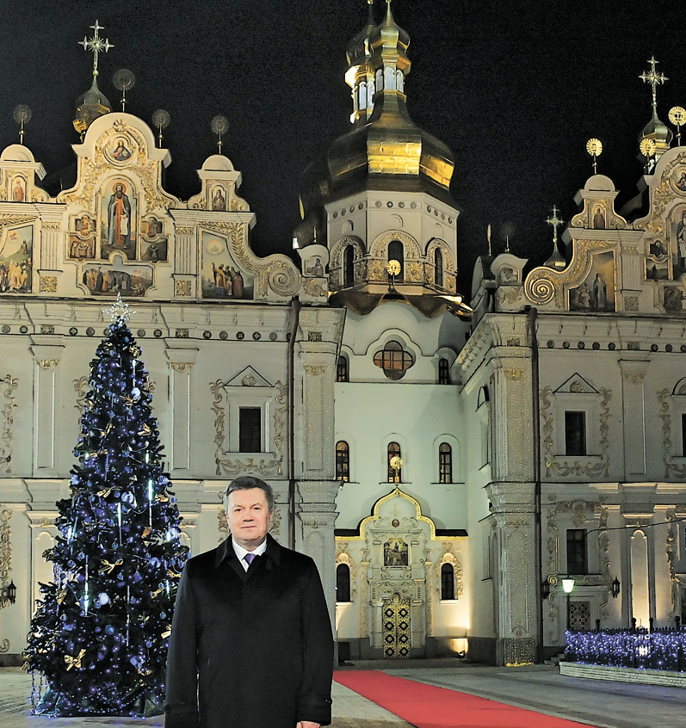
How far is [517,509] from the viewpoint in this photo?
3588 centimetres

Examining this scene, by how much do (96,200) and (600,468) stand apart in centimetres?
1601

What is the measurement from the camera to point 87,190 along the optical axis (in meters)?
36.3

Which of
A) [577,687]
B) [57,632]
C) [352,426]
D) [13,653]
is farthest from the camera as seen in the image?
[352,426]

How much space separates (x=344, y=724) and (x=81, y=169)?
2337 cm

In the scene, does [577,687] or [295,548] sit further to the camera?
[295,548]

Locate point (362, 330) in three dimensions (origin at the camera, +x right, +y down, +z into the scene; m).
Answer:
(0.65, -1.12, 42.77)

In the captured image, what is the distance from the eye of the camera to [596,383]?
122 ft

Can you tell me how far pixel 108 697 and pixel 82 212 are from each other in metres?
21.7

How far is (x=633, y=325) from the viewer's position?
37142 millimetres

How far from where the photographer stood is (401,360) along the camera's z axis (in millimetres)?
42682

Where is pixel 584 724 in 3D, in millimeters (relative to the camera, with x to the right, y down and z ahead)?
(2887, 4325, 15643)

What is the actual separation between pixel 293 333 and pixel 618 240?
988 cm

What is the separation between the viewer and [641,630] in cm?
3008

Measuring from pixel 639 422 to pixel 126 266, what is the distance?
15.2m

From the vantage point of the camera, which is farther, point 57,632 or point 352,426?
point 352,426

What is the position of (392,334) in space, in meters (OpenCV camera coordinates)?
(1.61, -0.98, 42.77)

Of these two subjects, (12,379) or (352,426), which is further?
(352,426)

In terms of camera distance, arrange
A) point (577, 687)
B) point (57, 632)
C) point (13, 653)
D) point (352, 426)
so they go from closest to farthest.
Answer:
point (57, 632) → point (577, 687) → point (13, 653) → point (352, 426)

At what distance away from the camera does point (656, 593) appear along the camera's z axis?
119 feet

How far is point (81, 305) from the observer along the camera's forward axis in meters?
35.4

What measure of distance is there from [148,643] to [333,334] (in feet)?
66.4

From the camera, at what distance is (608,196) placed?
38.0 m
